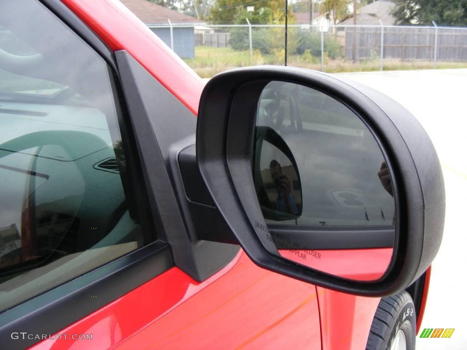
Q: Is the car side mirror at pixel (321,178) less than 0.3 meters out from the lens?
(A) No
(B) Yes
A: (A) No
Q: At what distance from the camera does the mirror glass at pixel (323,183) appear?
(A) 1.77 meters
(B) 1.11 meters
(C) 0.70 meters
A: (C) 0.70 meters
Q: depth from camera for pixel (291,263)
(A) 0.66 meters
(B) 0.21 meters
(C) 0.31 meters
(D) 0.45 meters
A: (A) 0.66 meters
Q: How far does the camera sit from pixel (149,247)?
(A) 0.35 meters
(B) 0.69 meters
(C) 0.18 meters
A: (B) 0.69 meters
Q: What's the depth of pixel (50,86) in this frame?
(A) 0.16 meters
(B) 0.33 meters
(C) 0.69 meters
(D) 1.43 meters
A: (C) 0.69 meters
